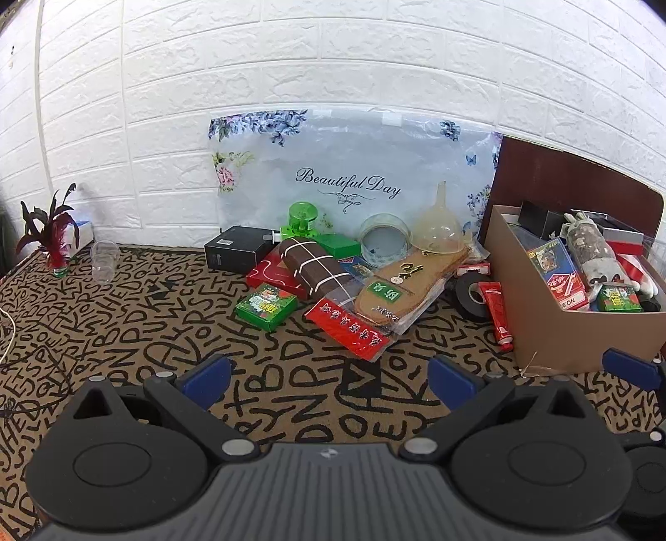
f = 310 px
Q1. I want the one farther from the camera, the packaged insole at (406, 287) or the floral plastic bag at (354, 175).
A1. the floral plastic bag

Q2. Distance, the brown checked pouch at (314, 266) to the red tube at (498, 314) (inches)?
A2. about 10.3in

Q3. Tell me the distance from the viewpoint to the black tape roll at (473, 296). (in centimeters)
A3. about 42.2cm

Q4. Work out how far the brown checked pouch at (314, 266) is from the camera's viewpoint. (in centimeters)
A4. about 41.8cm

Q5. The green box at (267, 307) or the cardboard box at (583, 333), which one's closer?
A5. the cardboard box

